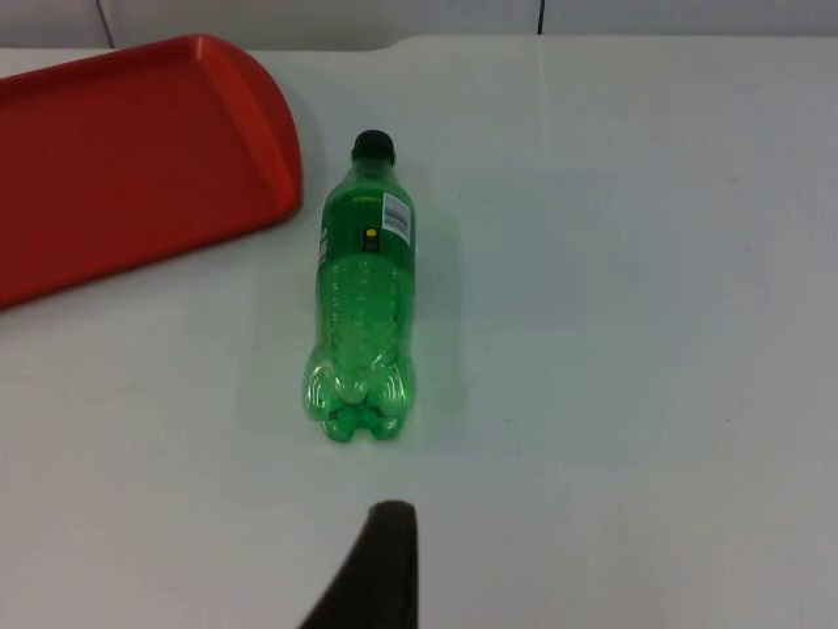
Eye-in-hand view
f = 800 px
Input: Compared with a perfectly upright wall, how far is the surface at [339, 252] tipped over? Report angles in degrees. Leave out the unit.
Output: 63
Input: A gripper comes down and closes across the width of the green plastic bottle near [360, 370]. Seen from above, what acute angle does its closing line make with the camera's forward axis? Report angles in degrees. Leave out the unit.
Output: 90
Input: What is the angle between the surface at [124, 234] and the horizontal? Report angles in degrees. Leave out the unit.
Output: 1
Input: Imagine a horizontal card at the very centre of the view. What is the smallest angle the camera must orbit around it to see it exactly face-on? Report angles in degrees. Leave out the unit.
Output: 41
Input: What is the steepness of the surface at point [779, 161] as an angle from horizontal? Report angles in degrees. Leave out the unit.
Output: 0
